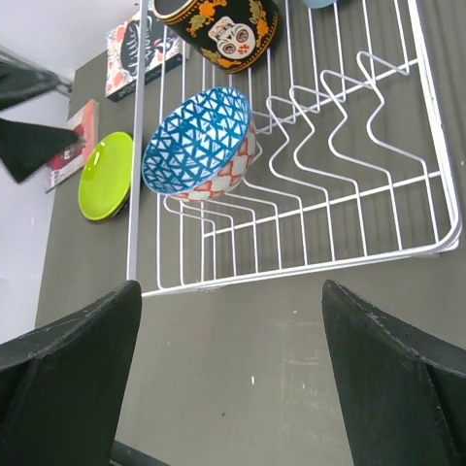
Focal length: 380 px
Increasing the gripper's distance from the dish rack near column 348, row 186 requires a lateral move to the left.
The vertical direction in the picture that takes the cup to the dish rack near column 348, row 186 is down.
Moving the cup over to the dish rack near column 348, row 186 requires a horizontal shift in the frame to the right.
